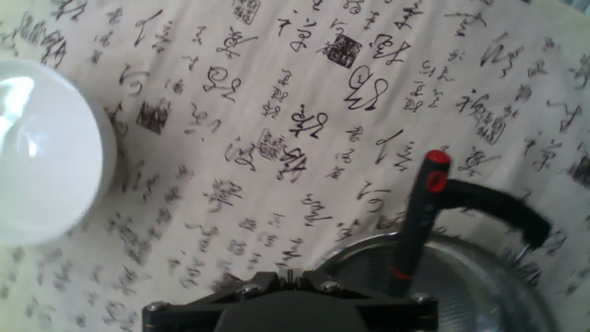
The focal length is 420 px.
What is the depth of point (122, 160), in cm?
49.7
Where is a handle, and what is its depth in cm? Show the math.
Pixel: (429, 184)
Edges: (405, 220), (431, 227)
Span in pixels = √((431 - 405)² + (227 - 220)²) = 27 px
True span ≈ 2.2 cm
Distance from the camera = focal length · true span / span in pixels = 420 · 2.2 / 27 = 34.2 cm
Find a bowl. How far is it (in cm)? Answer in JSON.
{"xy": [58, 146], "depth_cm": 47.6}
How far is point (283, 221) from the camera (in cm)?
49.5
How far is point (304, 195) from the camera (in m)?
0.490
